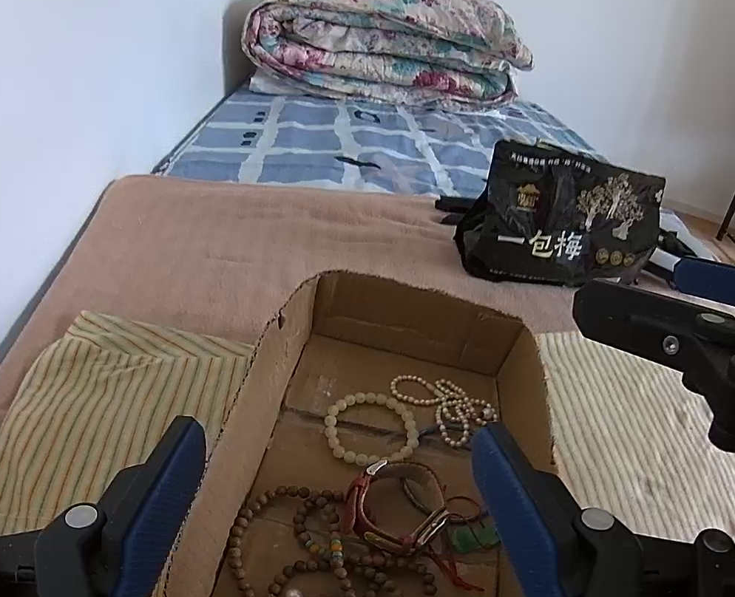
Do you see a striped cloth anywhere?
=> yes
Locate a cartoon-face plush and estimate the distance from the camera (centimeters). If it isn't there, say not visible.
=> not visible
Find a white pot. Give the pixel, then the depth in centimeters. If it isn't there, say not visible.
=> not visible
Check whether the camera can see a cardboard box.
=> yes
